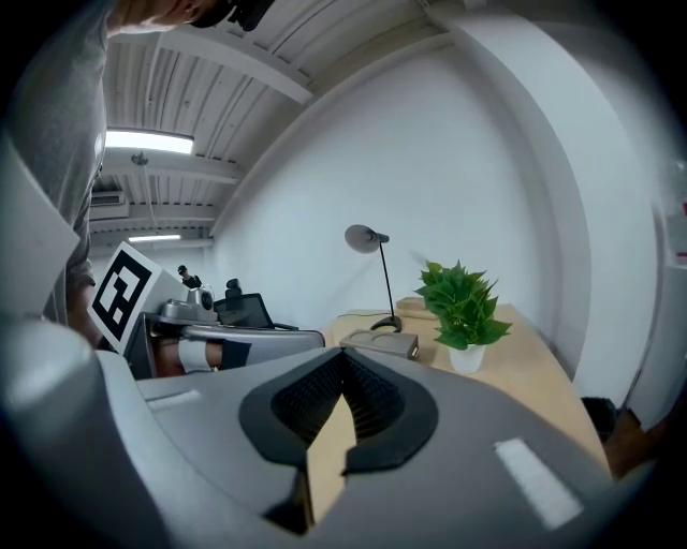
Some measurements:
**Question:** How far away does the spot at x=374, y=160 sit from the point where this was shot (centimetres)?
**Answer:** I'd estimate 87.5 cm.

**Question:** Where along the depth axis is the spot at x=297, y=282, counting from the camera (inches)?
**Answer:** About 56.6 in from the camera.

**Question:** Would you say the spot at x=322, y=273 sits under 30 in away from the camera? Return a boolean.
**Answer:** false

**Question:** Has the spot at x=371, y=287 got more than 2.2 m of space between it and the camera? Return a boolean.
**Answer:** false

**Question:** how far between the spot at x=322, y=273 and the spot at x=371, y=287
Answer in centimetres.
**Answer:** The distance is about 42.4 cm.

